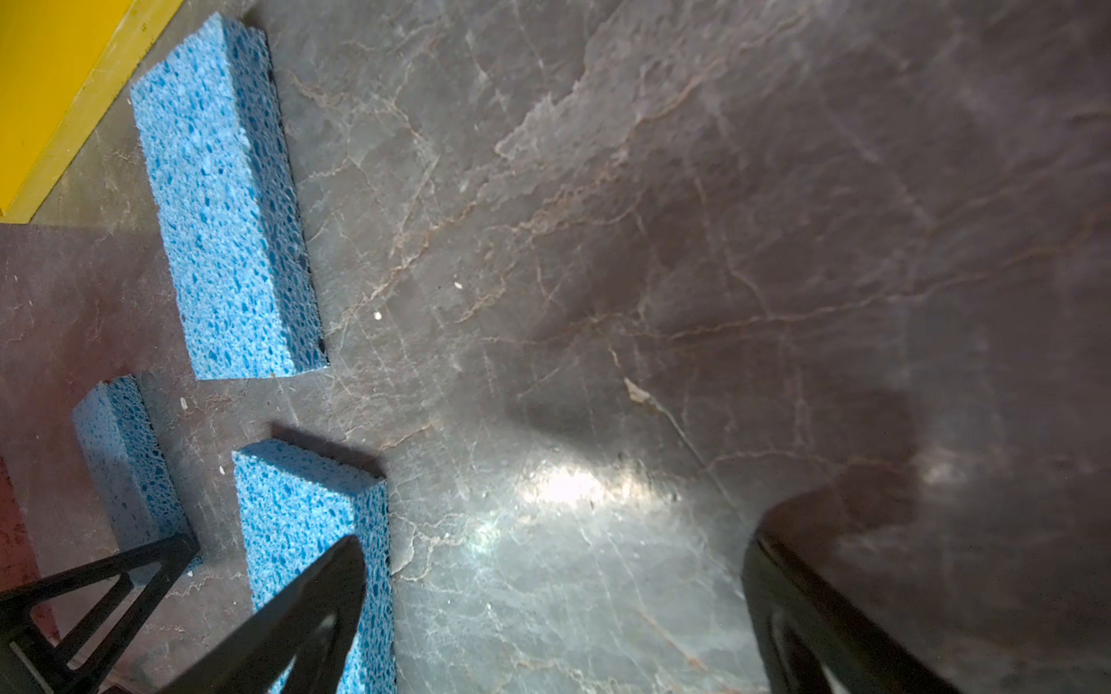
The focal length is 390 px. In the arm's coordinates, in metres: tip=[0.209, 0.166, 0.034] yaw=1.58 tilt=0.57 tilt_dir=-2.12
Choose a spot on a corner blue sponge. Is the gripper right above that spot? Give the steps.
Corner blue sponge: pixel (206, 97)
Where the gripper would land: (582, 506)
Error right in the picture ~ -0.142 m
Error up in the picture ~ 0.122 m
Picture right, in the arm's axes = (cos(yaw), sin(yaw)) = (cos(1.58), sin(1.58)) = (-0.009, 1.000)
Picture up, in the arm's axes = (-sin(yaw), cos(yaw)) = (-1.000, -0.009)
Move = error right * picture right + error up * picture up = -0.142 * (-0.009, 1.000) + 0.122 * (-1.000, -0.009) = (-0.121, -0.143) m
Goal = tip + move = (0.209, 0.166) + (-0.121, -0.143) = (0.088, 0.023) m
Distance to move = sqrt((-0.121)**2 + (-0.143)**2) = 0.187 m
Lined up (within 0.02 m)? 0.187 >= 0.02, so no
